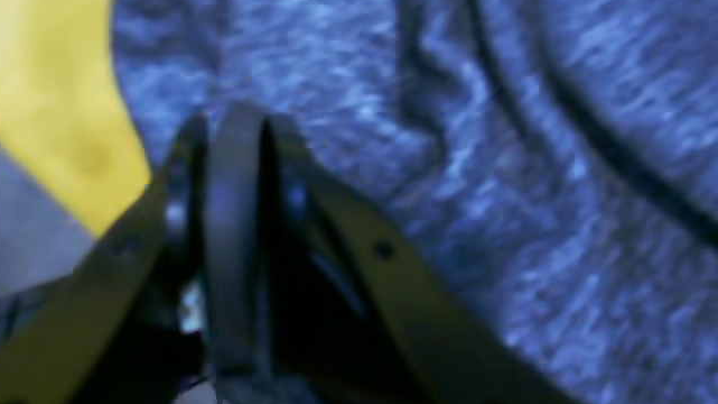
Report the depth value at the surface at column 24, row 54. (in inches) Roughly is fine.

8

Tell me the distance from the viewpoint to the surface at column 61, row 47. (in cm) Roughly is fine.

20

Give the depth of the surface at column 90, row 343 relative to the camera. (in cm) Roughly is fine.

7

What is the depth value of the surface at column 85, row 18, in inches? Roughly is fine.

8

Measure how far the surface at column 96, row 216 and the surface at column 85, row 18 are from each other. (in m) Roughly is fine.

0.07

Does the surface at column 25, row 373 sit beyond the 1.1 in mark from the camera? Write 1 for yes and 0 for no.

1

